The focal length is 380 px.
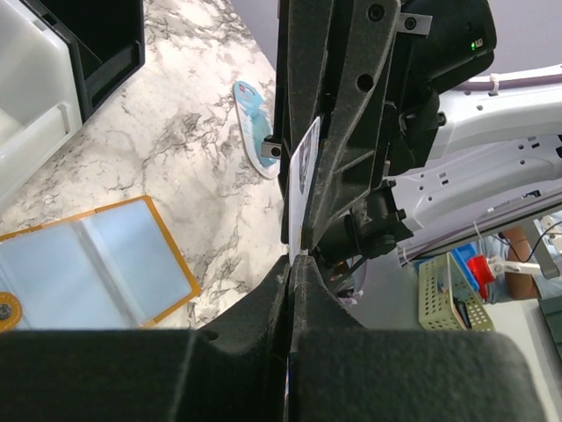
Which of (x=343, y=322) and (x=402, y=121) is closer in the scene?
(x=343, y=322)

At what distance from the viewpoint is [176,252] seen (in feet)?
1.180

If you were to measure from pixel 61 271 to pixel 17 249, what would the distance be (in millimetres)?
30

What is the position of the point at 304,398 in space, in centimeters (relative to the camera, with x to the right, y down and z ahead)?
(0.2, 1.5, 3.0)

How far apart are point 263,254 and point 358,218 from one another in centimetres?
13.8

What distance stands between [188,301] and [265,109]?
0.368 metres

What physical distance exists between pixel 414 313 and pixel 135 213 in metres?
0.663

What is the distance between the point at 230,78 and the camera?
1.895ft

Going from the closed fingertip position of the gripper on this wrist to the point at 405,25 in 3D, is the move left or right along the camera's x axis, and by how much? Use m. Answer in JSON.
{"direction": "right", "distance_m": 0.059}

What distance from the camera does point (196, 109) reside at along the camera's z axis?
0.481 meters

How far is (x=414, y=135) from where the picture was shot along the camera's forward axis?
311 mm

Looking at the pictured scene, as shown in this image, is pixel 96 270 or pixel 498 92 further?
pixel 498 92

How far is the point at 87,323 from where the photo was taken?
27.0 cm

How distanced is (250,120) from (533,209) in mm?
558

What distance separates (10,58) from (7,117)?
0.159 feet

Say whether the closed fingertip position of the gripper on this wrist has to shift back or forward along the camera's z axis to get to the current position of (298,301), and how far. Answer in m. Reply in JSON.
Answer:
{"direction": "back", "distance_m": 0.054}

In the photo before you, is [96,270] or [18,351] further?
[96,270]

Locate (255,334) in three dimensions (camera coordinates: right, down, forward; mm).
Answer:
(-5, 24, 74)

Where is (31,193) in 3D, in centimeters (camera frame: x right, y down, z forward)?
(-17.7, -1.2, 28.5)

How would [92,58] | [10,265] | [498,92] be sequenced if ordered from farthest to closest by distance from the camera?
[92,58] → [498,92] → [10,265]

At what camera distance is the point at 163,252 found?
35.0 cm

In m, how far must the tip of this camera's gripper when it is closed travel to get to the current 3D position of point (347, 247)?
0.392

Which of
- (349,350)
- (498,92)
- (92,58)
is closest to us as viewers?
(349,350)

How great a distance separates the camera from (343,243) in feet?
1.738

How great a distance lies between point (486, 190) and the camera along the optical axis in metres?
0.429

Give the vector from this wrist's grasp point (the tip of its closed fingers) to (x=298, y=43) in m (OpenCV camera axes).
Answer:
(0.003, -0.100, 0.032)

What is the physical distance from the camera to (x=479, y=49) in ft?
0.812
